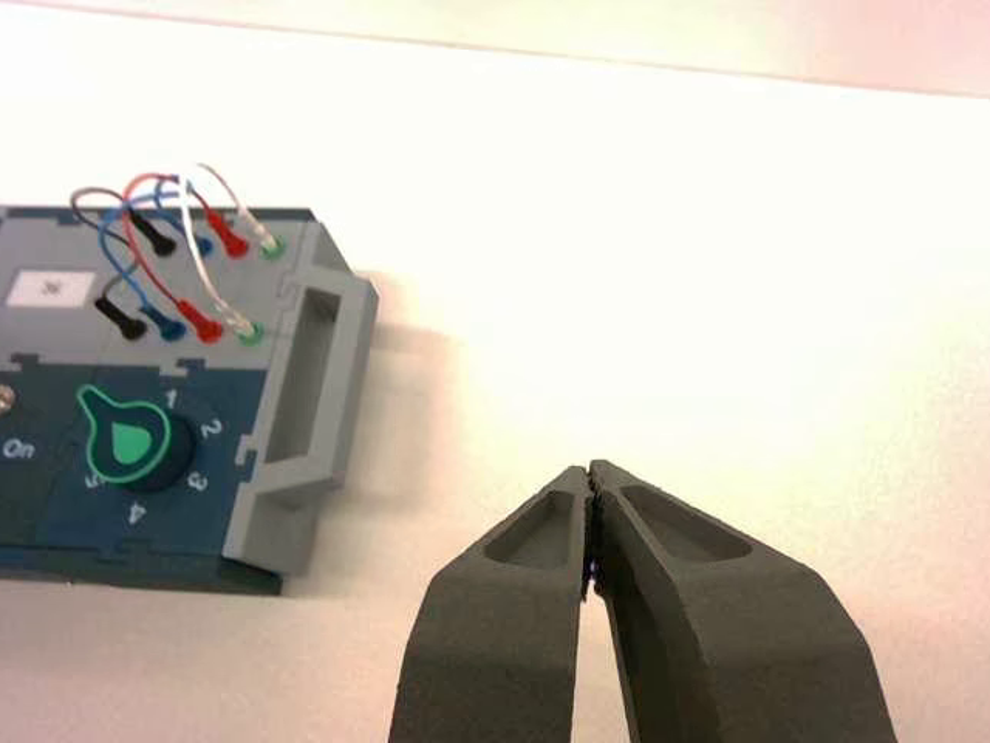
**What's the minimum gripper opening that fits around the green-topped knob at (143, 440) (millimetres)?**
50 mm

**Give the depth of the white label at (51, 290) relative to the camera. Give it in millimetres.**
387 mm

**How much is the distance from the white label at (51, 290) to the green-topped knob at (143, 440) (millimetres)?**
144 mm

